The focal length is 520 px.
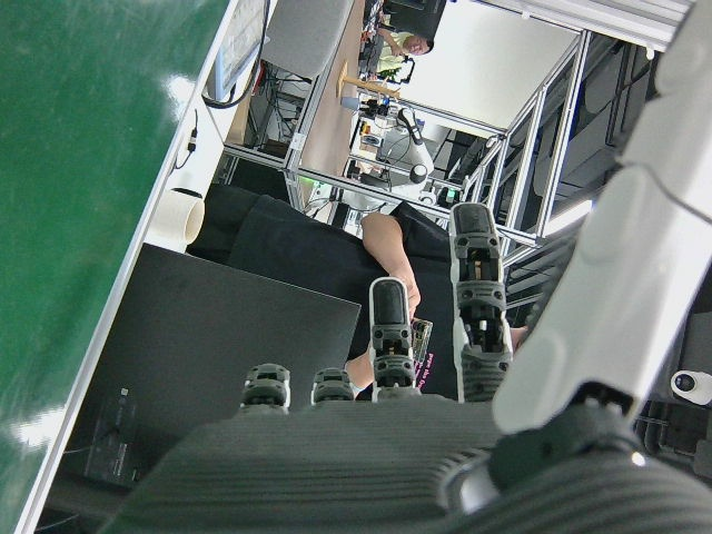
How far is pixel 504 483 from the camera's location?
0.083 m

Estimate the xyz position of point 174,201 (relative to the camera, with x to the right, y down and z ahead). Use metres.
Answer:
(-0.320, -0.119, 0.900)

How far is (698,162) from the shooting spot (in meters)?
0.079

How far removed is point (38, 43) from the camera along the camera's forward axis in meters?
0.151

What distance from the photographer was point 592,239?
8.6 cm

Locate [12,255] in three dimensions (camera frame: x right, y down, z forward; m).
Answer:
(-0.115, -0.005, 0.172)

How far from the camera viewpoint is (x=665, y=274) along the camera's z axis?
0.079m

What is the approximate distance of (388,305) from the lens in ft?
0.805

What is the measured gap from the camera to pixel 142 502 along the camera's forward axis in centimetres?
8.7

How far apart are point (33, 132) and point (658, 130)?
172 millimetres

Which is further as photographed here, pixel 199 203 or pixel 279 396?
pixel 199 203

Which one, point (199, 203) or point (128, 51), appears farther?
point (199, 203)

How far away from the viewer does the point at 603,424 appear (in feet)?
0.252

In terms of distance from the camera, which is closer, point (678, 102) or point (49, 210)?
point (678, 102)

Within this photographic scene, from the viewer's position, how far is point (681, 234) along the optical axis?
79mm

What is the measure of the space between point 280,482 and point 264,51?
5.365 ft

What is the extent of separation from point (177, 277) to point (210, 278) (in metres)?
0.041

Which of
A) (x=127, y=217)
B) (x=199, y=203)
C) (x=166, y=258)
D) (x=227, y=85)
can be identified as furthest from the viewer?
(x=227, y=85)

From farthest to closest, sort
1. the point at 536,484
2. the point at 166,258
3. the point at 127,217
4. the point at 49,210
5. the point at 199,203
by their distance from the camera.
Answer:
the point at 199,203
the point at 166,258
the point at 127,217
the point at 49,210
the point at 536,484

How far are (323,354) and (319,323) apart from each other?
3.7 centimetres

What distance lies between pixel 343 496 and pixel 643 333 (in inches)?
2.13

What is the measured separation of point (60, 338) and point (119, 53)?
4.73 inches

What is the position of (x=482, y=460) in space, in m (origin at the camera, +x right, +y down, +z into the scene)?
(0.022, 0.033, 0.089)
